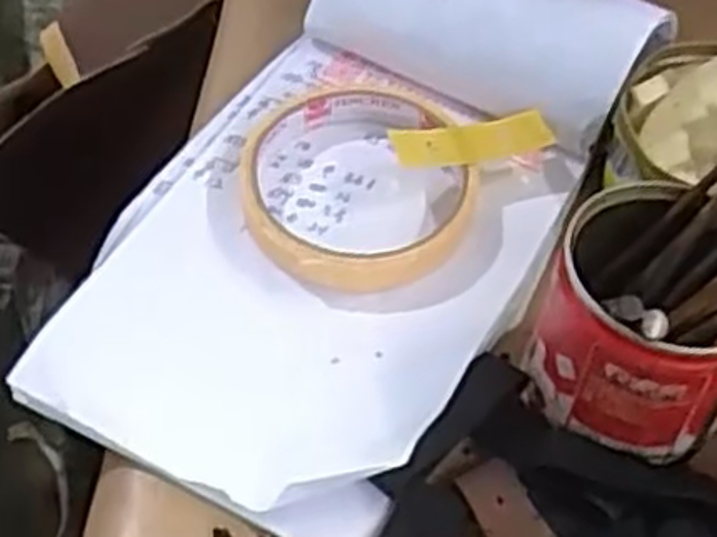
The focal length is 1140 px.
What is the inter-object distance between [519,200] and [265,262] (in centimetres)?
10.0

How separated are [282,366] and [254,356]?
0.034 ft

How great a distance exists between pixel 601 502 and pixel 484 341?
0.222 feet

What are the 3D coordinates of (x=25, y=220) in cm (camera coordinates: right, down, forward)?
(-20.9, -3.0, 71.1)

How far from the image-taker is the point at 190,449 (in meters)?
0.353

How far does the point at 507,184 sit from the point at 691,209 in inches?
3.73

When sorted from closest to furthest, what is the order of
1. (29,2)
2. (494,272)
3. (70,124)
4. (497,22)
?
(494,272) < (497,22) < (70,124) < (29,2)

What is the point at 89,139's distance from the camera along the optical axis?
65.0 cm

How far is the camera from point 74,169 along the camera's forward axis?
66.7 cm

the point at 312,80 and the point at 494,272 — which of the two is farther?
the point at 312,80

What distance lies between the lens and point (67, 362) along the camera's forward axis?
37.1 centimetres

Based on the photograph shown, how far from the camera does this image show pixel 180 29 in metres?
0.576

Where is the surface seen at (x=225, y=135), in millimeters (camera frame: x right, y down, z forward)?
(-52, -52, 443)

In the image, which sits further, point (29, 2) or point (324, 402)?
point (29, 2)

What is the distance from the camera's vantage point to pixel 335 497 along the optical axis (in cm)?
34.6

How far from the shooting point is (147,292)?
39.4cm

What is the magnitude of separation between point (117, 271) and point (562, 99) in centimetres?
17.9

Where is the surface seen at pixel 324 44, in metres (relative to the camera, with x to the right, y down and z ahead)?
(-0.014, -0.094, 0.470)

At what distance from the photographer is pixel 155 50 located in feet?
1.940

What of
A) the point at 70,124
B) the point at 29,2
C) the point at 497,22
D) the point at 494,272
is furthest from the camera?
the point at 29,2

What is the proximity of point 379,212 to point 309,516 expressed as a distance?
12.8cm

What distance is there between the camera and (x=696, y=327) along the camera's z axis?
0.337 meters

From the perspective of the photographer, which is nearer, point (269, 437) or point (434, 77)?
point (269, 437)
